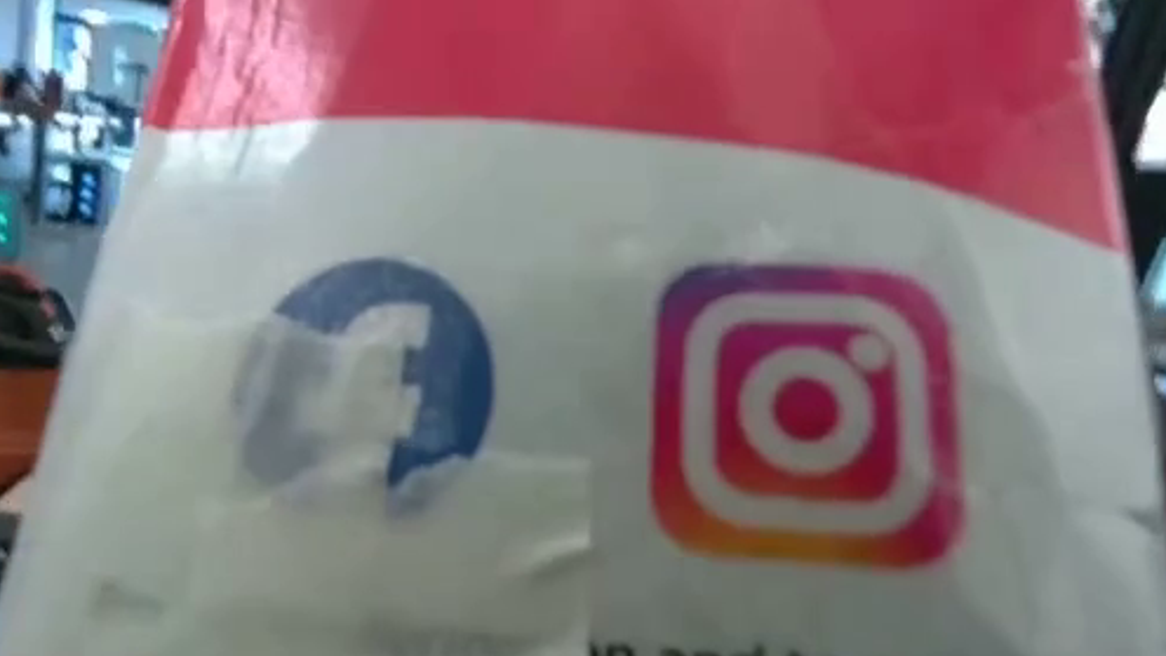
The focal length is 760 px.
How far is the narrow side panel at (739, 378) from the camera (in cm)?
5.7
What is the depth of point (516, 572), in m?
0.051
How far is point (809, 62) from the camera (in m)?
0.060
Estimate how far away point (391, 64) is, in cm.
6.1
